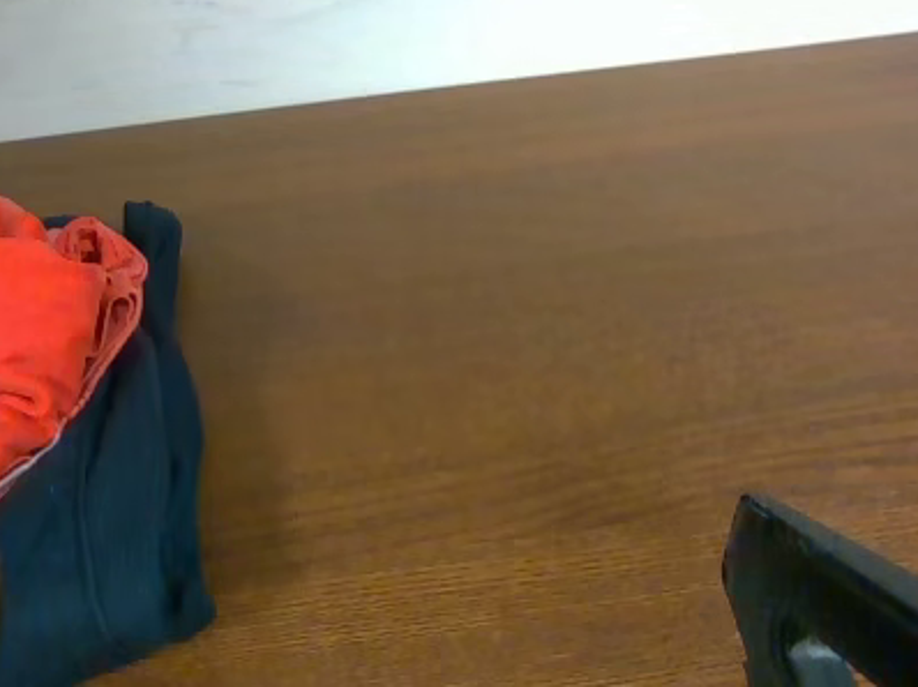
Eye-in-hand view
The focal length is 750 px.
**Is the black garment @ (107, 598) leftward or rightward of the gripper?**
left

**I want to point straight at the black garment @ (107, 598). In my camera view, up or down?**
down

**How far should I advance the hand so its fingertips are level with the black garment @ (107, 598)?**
0.079 meters

